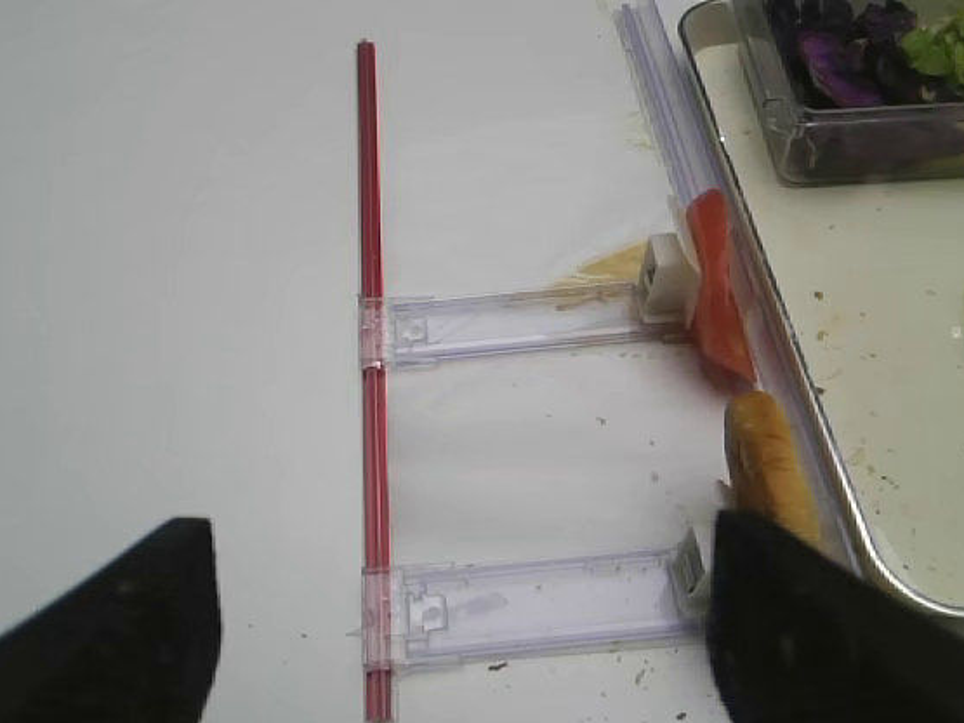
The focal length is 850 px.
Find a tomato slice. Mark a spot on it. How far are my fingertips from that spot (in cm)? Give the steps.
Where the fingertips would meet: at (466, 573), depth ≈ 12.1 cm
Tomato slice: at (718, 322), depth ≈ 36.1 cm
Ahead = object depth - fingertip depth = 36.1 - 12.1 = 24.0 cm
Right of the fingertips ≈ 10.9 cm
Down from the fingertips ≈ -5.1 cm
Distance = √(ahead² + right² + down²) = √(24.0² + 10.9² + (-5.1)²) = 26.8 cm
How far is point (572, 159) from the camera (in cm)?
46.7
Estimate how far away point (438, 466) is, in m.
0.367
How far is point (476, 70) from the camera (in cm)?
51.3
